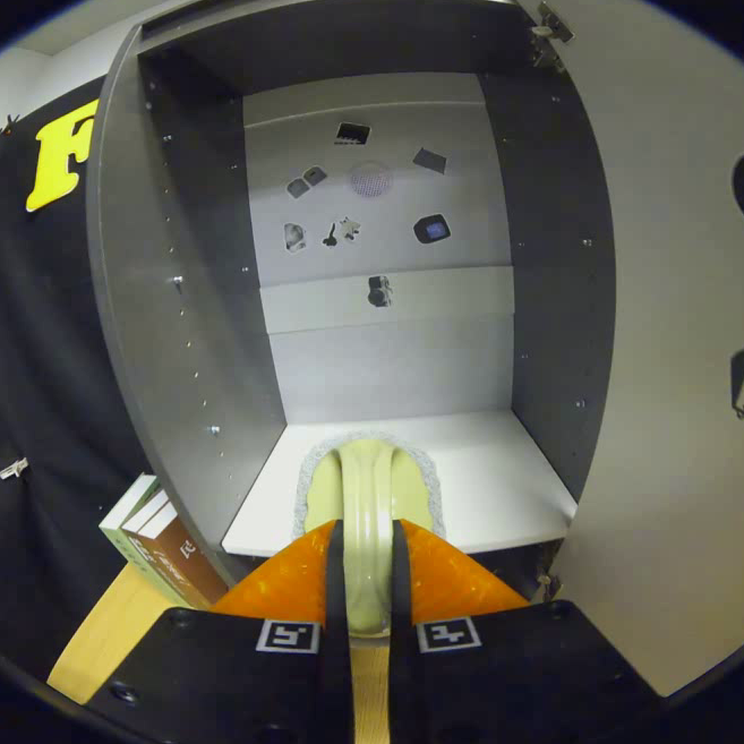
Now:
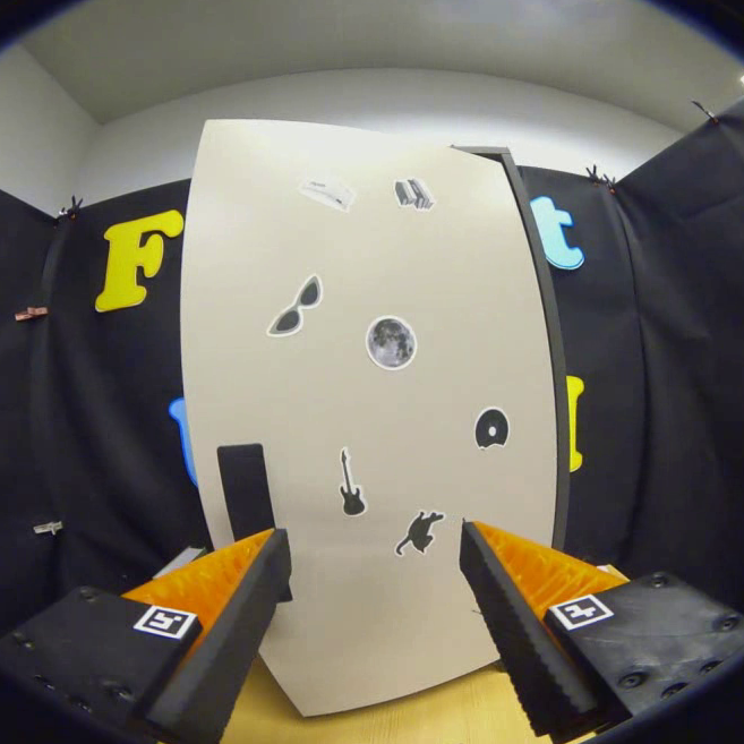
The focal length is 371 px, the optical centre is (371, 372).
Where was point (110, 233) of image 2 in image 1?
[42, 133]
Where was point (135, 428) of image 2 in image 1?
[78, 332]
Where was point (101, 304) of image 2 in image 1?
[32, 202]
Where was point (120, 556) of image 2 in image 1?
[89, 481]
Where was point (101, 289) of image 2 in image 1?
[31, 188]
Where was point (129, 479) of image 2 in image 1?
[81, 393]
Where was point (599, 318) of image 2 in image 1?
hidden
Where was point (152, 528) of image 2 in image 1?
[113, 445]
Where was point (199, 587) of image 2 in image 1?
on the gripper
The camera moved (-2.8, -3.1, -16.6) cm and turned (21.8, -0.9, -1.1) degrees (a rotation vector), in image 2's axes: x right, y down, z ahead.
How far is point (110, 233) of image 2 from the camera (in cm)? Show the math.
Same point in image 1: (42, 133)
Lens distortion: too large to triangulate
Estimated depth: about 77.6 cm
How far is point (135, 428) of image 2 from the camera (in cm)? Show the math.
Same point in image 1: (78, 332)
Lens distortion: too large to triangulate
Estimated depth: about 76.5 cm
